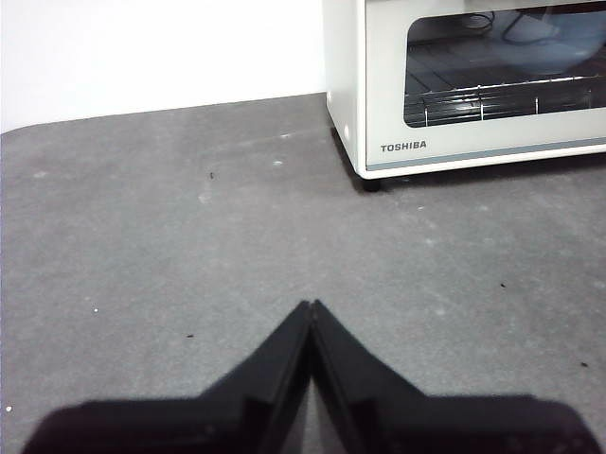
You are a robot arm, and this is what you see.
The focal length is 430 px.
Can you tell how far the oven at pixel (465, 86) is from the camera?
Answer: 14.3 in.
Tell me the distance between the camera and point (146, 189).
Answer: 18.4 in.
Looking at this photo, what's the depth of point (449, 134)?
Answer: 15.2 in.
